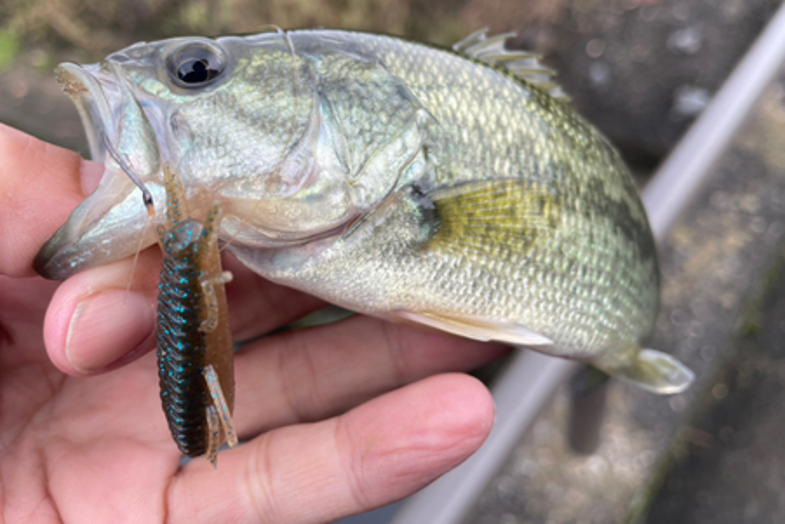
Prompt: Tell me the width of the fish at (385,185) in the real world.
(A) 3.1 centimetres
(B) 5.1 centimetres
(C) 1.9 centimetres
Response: B

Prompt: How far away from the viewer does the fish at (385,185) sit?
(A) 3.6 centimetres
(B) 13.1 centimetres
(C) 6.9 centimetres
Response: B

